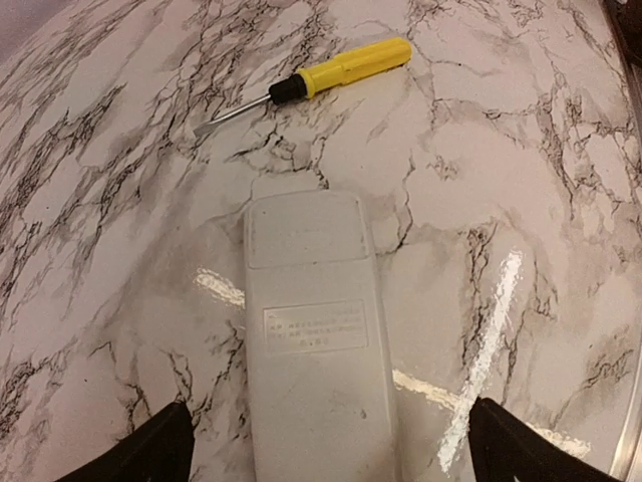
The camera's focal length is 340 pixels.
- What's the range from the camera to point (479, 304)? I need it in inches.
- 5.6 inches
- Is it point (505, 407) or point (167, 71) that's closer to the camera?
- point (505, 407)
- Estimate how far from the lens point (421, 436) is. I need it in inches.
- 4.8 inches
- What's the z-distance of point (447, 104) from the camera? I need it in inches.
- 7.4 inches
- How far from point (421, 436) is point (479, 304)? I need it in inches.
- 2.5 inches
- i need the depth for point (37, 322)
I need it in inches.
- 5.6 inches
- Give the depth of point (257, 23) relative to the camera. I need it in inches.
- 9.0 inches
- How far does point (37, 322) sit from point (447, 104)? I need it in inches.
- 10.9 inches
